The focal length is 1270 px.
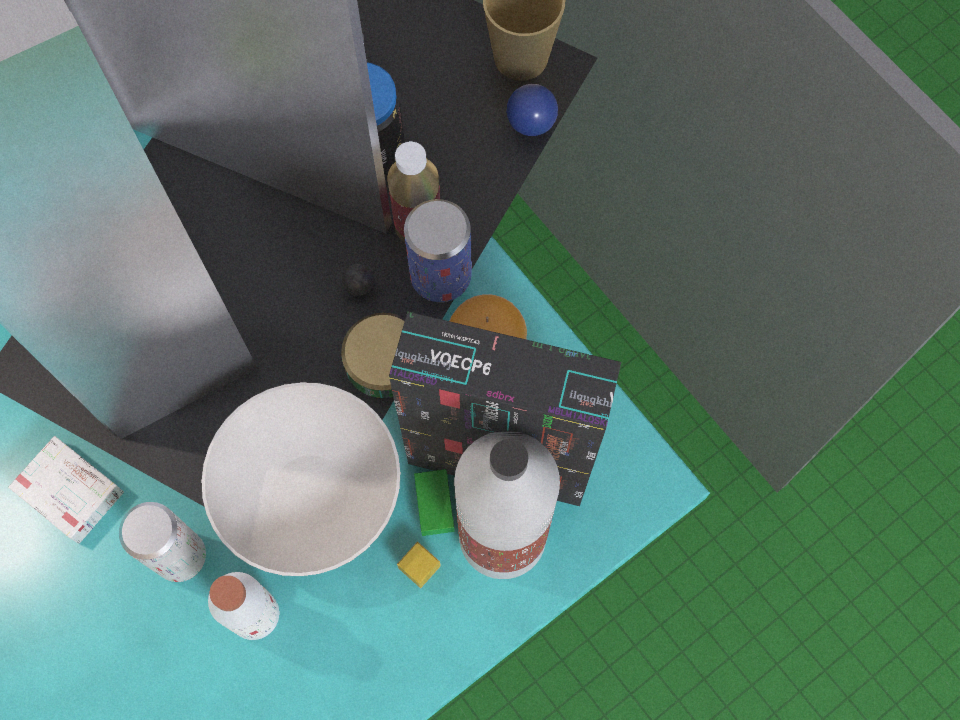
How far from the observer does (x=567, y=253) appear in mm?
2304

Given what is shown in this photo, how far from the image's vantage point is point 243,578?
1.148 meters

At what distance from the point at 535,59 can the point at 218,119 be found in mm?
356

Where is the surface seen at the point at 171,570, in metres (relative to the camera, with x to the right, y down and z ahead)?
(-0.292, 0.199, 1.199)

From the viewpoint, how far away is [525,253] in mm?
2304

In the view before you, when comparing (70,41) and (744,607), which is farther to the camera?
(744,607)

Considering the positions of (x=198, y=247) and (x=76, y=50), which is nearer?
(x=76, y=50)

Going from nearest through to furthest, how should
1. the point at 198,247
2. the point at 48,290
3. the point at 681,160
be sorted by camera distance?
the point at 48,290
the point at 198,247
the point at 681,160

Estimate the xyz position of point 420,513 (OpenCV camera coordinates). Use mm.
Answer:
(-59, 153, 1258)

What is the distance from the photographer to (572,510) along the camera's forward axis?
1283 mm

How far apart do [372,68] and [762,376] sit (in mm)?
861

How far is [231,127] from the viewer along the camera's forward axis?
1.296m

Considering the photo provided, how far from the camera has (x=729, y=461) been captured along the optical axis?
217.7 centimetres

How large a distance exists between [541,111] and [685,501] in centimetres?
44.6

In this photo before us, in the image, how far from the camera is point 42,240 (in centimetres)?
91.4

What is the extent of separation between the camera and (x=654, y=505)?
1.285 metres

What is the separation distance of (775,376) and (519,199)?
2.237 ft
